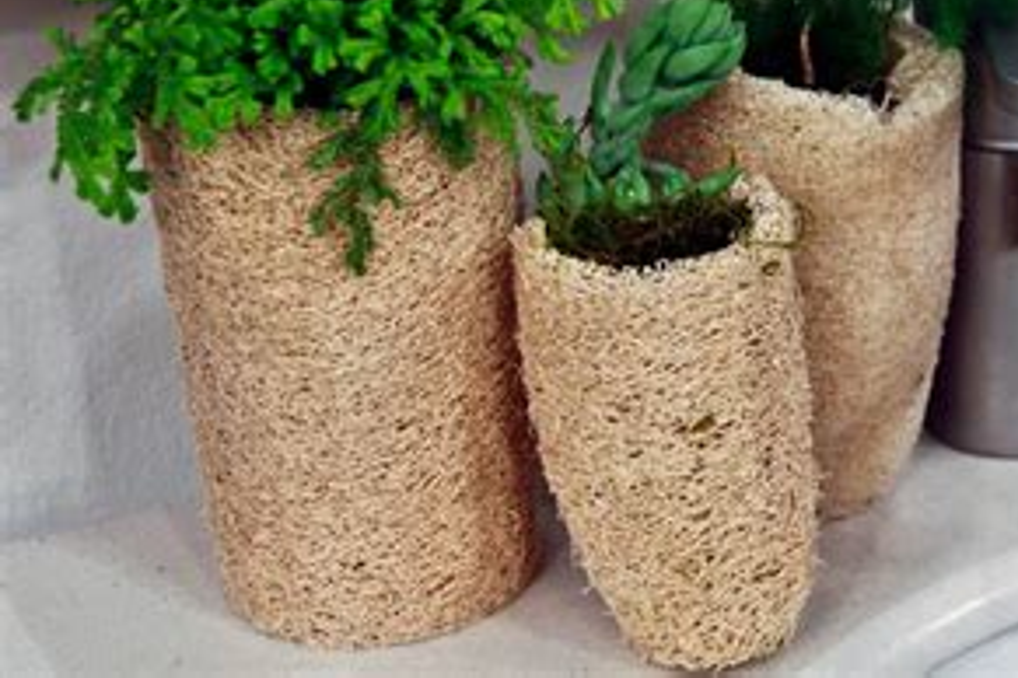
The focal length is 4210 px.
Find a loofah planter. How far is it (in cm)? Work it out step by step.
Location: (348, 389)
Edges: (285, 124), (411, 634)
Size in the image = sqrt((411 - 285)**2 + (634 - 124)**2) = 525 px
Physical size ~ 14.2 cm
Depth = focal length * physical size / size in the image = 4210 * 14.2 / 525 = 113.9 cm
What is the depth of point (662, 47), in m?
1.142
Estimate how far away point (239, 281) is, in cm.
111.9
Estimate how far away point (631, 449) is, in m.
1.115
